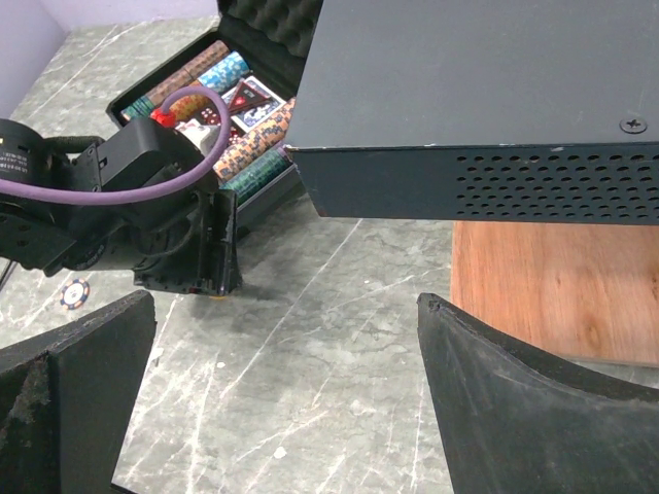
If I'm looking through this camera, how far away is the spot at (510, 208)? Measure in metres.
0.157
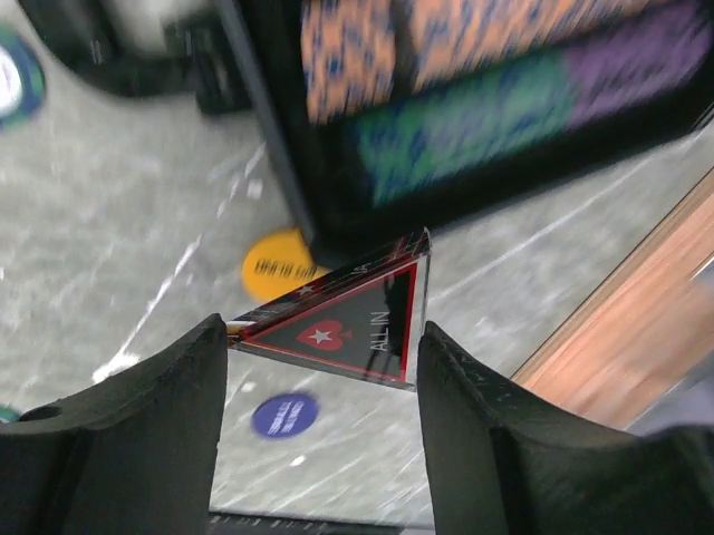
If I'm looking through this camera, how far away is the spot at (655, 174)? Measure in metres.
0.329
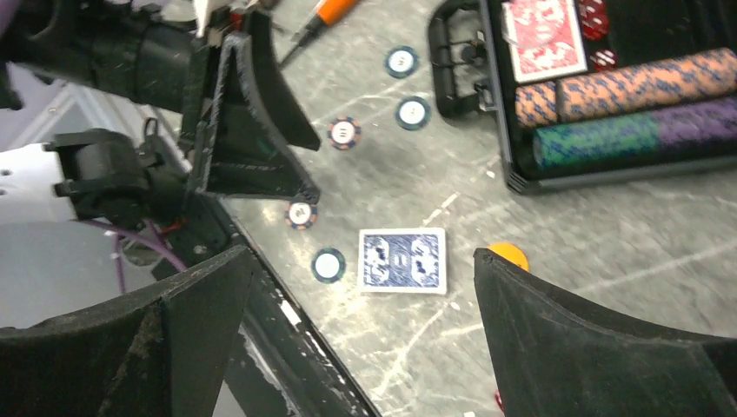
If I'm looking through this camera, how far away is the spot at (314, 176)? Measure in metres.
0.452
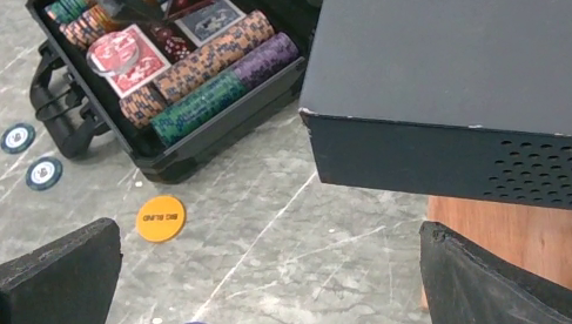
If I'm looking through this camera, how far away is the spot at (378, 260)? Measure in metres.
0.436
